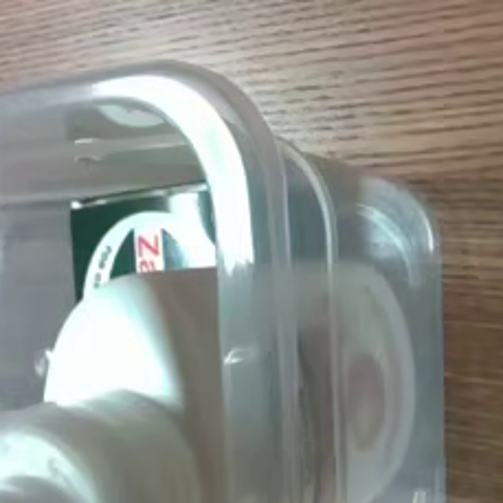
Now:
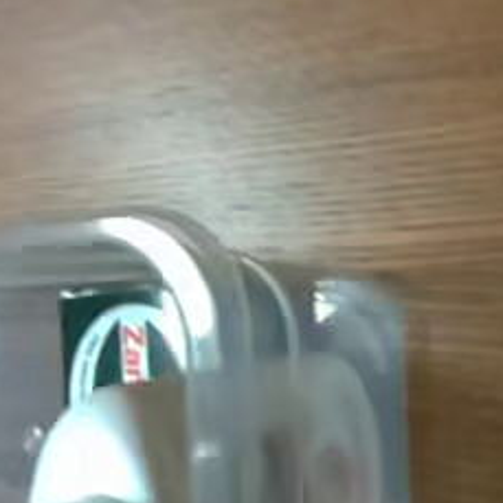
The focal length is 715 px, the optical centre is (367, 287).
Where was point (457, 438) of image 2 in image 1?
[472, 353]
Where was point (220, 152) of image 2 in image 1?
[223, 55]
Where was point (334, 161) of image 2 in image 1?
[344, 61]
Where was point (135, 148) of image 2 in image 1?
[132, 53]
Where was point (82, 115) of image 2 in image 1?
[76, 19]
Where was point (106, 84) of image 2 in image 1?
out of view
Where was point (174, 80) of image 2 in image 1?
out of view
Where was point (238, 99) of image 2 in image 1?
out of view
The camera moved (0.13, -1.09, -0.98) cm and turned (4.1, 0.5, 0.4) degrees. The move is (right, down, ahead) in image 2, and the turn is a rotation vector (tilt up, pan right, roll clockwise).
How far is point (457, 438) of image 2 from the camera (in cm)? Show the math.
Same point in image 1: (472, 353)
Lens distortion: small
Without the rotation = (472, 353) rotated by (-4.1, -0.5, -0.4) degrees = (467, 404)
Shift in y = 404 - 438 = -34 px
Pixels from centre = 404 - 287 = 117 px
Depth = (focal length * move down - pixels from centre * move ahead) / shift = (715 * (-1.09) - 117 * (-0.98)) / (-34) = (-779.35 - (-114.66)) / (-34) = -664.69 / (-34) = 19.5 cm
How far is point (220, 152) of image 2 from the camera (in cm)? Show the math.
Same point in image 1: (223, 55)
Lens distortion: small
Without the rotation = (223, 55) rotated by (-4.1, -0.5, -0.4) degrees = (218, 111)
Shift in y = 111 - 152 = -41 px
Pixels from centre = 111 - 287 = -176 px
Depth = (focal length * move down - pixels from centre * move ahead) / shift = (715 * (-1.09) - (-176) * (-0.98)) / (-41) = (-779.35 - 172.48) / (-41) = -951.83 / (-41) = 23.2 cm
